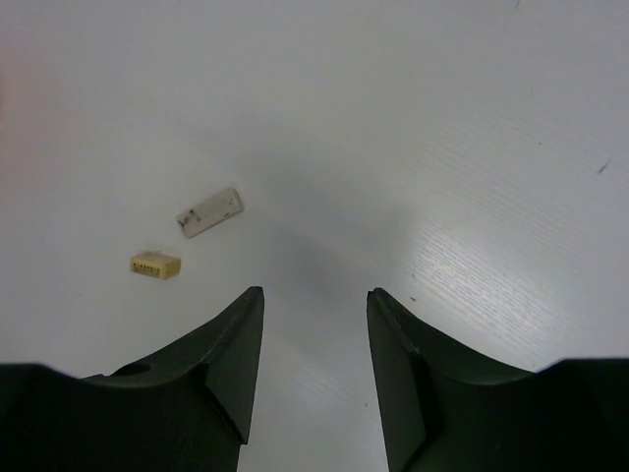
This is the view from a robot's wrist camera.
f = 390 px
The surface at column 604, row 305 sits 26.9 centimeters from the camera.
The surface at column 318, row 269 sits 30.4 centimeters from the camera.
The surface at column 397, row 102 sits 29.3 centimeters from the camera.
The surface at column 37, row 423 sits 3.5 centimeters from the camera.
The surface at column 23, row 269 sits 35.3 centimeters from the camera.
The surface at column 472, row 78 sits 28.4 centimeters from the camera.
